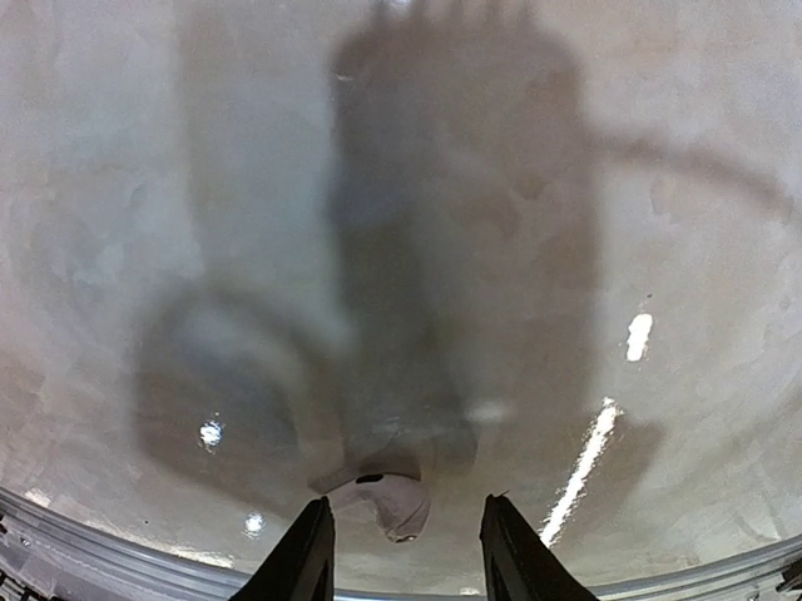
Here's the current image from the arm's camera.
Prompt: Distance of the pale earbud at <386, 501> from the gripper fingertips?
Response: 0.007 m

